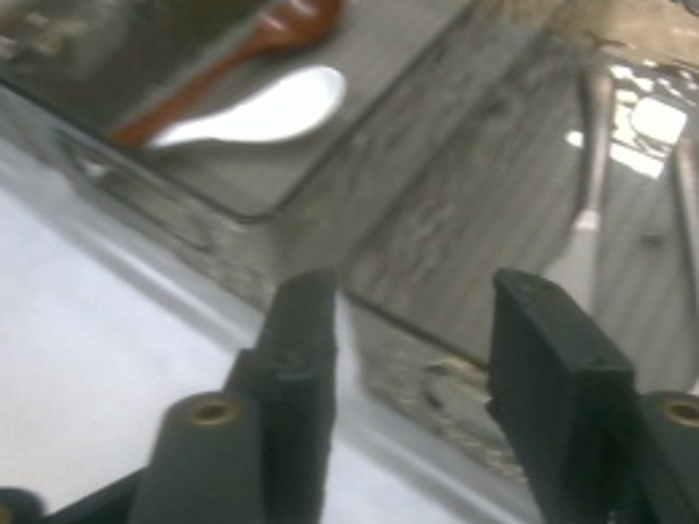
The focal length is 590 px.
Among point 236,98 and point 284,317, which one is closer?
point 284,317

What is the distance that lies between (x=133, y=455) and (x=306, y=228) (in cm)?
11.2

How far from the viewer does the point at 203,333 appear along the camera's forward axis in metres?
0.253

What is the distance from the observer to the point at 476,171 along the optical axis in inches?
9.49

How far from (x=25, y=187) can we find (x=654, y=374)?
0.311m

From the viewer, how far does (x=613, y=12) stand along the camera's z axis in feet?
1.047

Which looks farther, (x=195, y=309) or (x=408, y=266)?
(x=195, y=309)

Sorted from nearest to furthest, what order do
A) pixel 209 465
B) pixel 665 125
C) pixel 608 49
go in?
pixel 209 465, pixel 665 125, pixel 608 49

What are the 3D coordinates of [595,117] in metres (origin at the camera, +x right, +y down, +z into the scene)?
(0.127, -0.075, 0.303)

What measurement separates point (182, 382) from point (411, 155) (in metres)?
0.139

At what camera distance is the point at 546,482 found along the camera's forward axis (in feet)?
0.256

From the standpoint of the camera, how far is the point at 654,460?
62 millimetres

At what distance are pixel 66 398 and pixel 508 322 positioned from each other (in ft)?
0.691

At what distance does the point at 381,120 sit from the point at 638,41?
7.71 inches

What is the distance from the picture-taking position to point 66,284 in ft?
0.891

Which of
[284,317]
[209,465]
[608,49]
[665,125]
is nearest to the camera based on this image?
[209,465]

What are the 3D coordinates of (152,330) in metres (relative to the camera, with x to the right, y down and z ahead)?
(-0.085, 0.030, 0.255)

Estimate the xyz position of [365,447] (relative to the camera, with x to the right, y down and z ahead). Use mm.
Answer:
(6, 70, 221)

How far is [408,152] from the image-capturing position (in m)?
0.258

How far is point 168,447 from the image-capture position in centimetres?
6.4

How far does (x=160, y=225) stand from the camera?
0.249 m

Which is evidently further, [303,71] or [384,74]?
[384,74]

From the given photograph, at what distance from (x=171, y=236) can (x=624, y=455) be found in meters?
0.216
